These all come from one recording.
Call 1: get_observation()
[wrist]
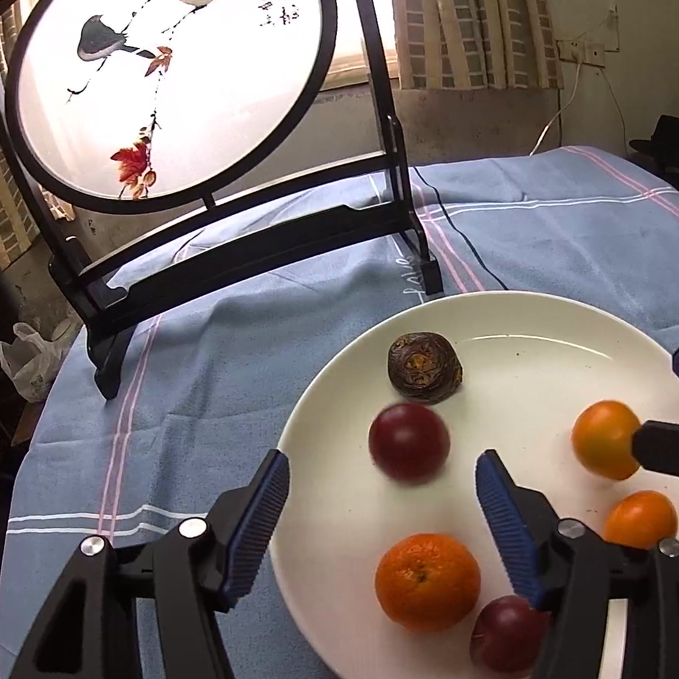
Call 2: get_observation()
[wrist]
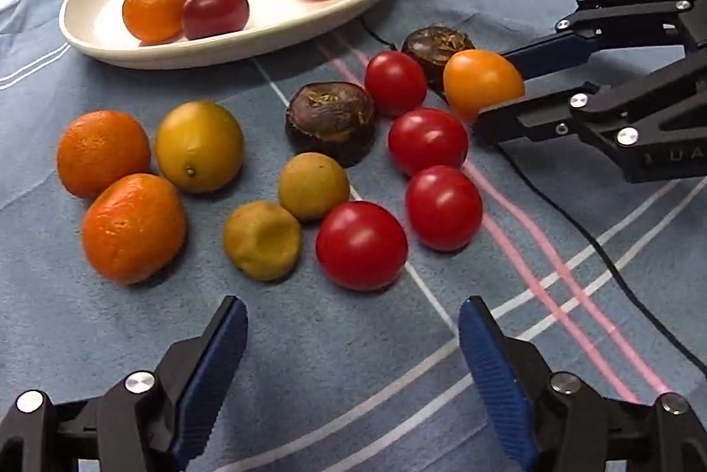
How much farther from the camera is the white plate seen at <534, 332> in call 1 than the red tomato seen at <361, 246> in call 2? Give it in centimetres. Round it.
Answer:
11 cm.
